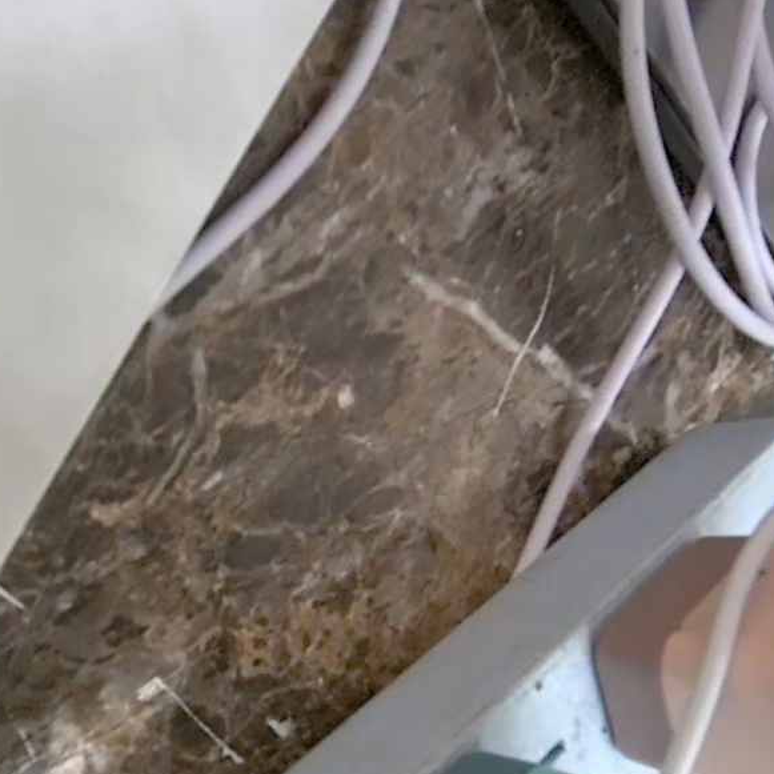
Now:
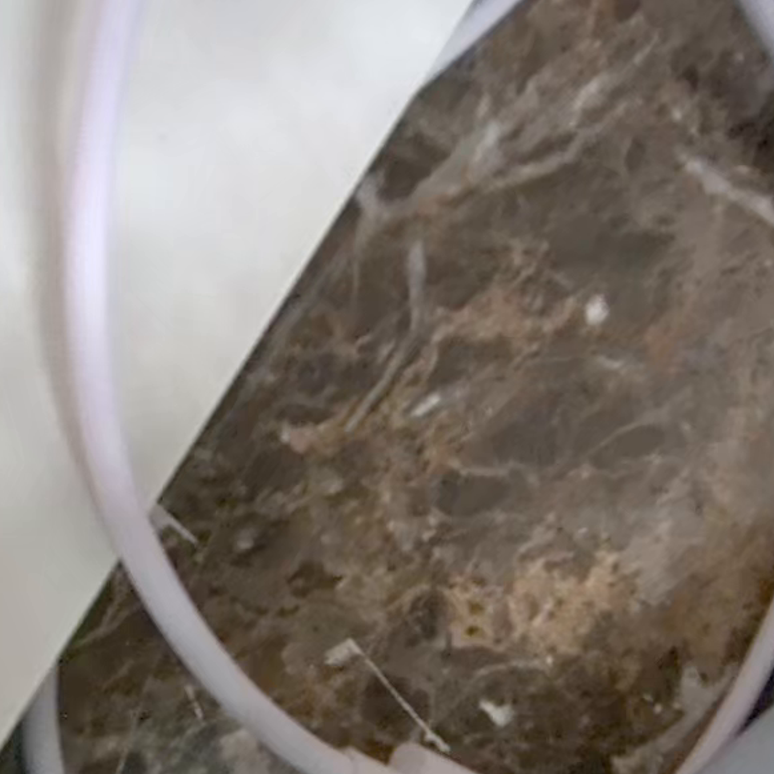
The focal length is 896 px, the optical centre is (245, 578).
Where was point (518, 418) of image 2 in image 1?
[287, 487]
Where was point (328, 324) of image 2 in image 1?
[128, 419]
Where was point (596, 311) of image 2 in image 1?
[345, 397]
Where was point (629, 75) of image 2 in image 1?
[363, 208]
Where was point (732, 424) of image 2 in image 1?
[456, 481]
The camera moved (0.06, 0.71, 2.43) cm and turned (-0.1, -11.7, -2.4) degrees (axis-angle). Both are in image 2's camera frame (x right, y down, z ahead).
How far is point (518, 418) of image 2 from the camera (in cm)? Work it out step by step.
Same point in image 1: (287, 487)
Lens distortion: small, but non-square pixels can throw off triangulation
Depth by eye ≈ 12.7 cm
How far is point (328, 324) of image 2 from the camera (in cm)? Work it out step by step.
Same point in image 1: (128, 419)
Lens distortion: small, but non-square pixels can throw off triangulation
Depth by eye ≈ 11.5 cm
